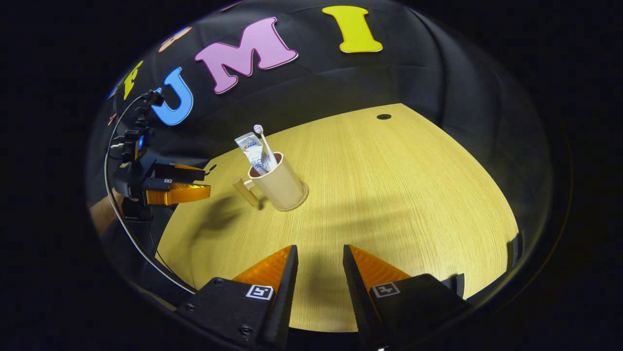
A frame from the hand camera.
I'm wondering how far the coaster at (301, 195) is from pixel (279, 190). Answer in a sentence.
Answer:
Measured in 3D, the distance from pixel (279, 190) to the coaster at (301, 195) is 5.2 centimetres.
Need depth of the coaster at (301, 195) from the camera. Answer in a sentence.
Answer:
Looking through the camera, the coaster at (301, 195) is about 31.5 centimetres away.
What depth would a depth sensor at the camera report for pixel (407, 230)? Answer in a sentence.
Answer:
From the lens, pixel (407, 230) is about 18.8 centimetres away.
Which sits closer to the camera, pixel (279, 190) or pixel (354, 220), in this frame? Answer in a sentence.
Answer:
In the depth comparison of pixel (279, 190) and pixel (354, 220), the closer one is pixel (354, 220).
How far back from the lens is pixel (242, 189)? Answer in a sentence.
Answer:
In this image, the depth of pixel (242, 189) is roughly 29.0 centimetres.
